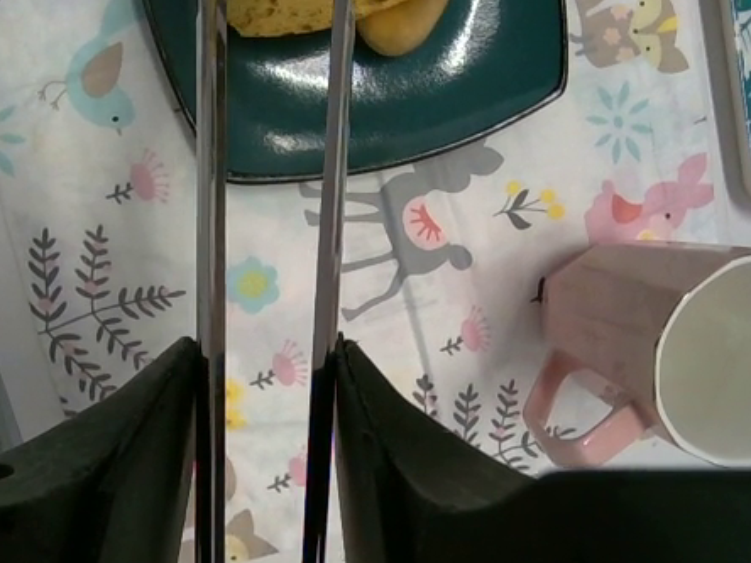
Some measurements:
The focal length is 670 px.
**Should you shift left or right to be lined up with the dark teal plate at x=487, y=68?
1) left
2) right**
2

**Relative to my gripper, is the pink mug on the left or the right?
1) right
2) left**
1

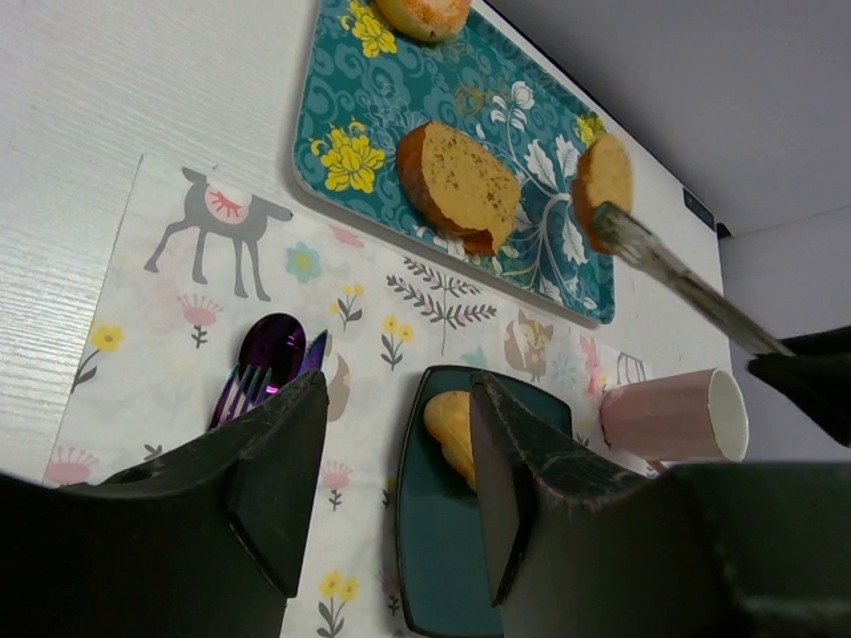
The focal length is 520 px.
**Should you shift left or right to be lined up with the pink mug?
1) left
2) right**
2

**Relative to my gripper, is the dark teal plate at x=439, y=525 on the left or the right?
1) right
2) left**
1

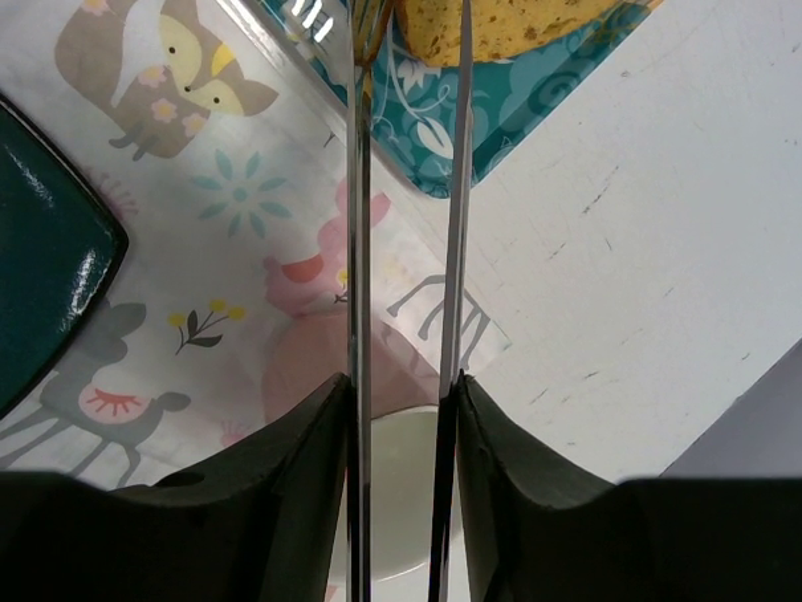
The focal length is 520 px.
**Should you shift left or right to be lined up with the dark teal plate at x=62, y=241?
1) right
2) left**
2

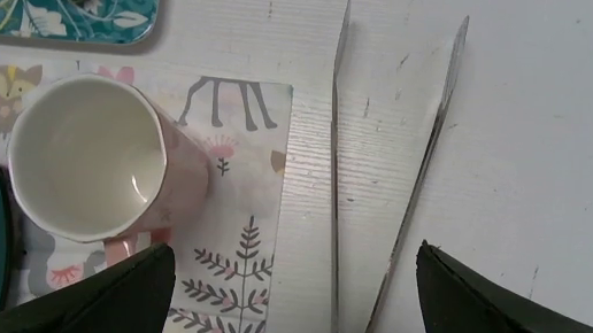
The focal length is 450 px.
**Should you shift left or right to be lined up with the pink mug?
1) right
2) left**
2

